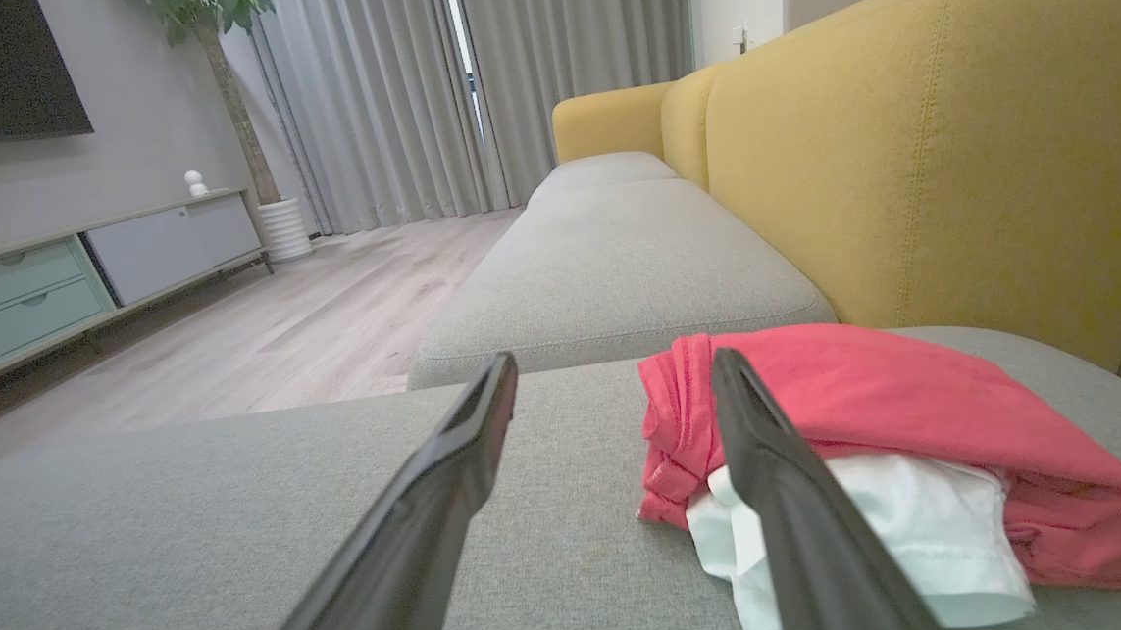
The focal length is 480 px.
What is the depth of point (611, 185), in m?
1.480
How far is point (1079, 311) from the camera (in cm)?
50.9
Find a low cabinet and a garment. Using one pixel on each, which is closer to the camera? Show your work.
Low cabinet: pixel (118, 259), depth ≈ 186.8 cm
Garment: pixel (911, 446), depth ≈ 19.7 cm
Compare the depths: 19.7 < 186.8
Answer: garment
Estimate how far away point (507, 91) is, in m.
3.332
